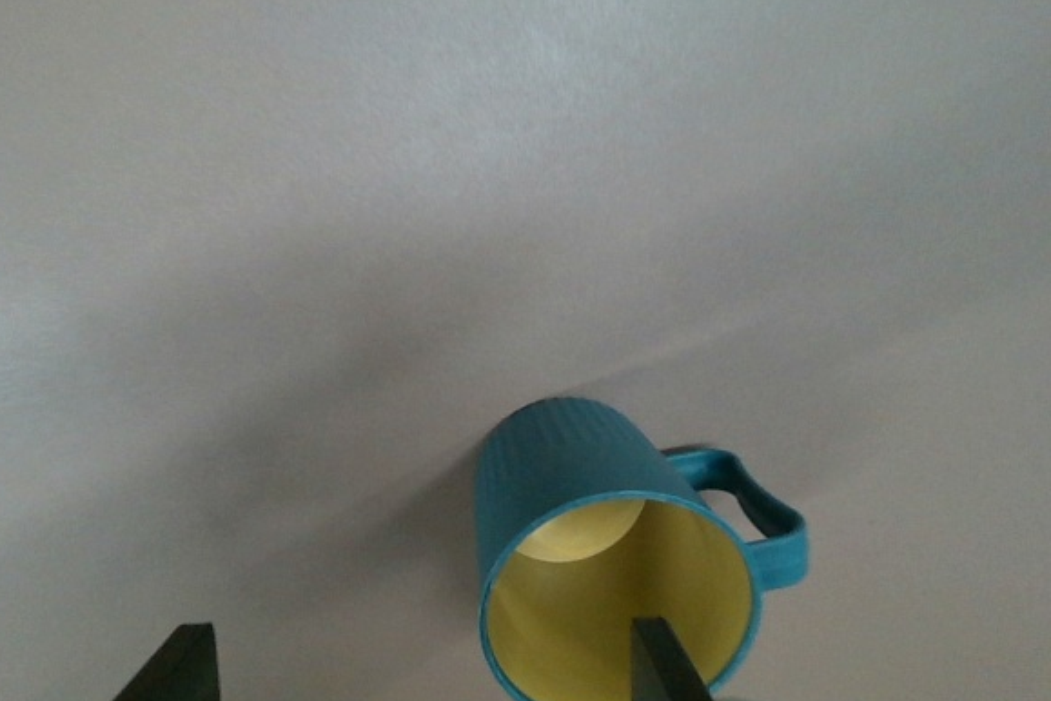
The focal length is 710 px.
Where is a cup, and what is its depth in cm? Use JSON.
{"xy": [601, 534], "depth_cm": 30.1}
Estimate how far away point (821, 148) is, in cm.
26.6
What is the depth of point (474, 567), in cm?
30.7
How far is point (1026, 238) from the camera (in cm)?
28.0
